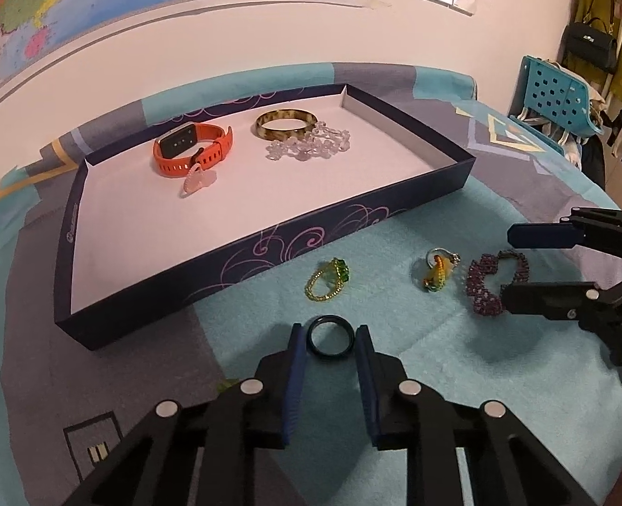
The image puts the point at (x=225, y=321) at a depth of thirteen centimetres.
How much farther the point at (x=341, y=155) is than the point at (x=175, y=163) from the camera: four centimetres.
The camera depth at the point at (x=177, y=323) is thirteen centimetres.
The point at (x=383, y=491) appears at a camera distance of eight centimetres.
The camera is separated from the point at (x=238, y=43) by twenty-seven centimetres.
